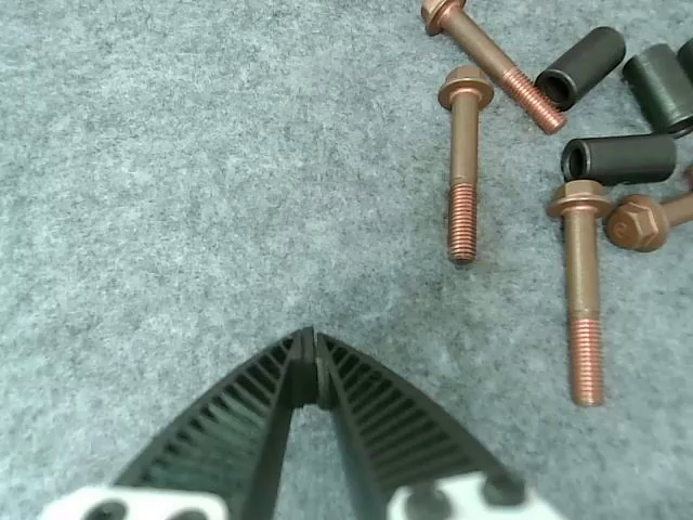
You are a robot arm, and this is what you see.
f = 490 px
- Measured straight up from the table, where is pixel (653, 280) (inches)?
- It's 0.0 in up.
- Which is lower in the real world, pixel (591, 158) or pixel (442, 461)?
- It's pixel (591, 158).
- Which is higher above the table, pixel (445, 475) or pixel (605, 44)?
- It's pixel (445, 475).
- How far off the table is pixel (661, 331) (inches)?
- It's 0.0 in up.
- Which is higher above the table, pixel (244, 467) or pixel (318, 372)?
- Pixel (244, 467) is higher.
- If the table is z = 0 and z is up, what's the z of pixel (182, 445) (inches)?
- It's 2.7 in up.
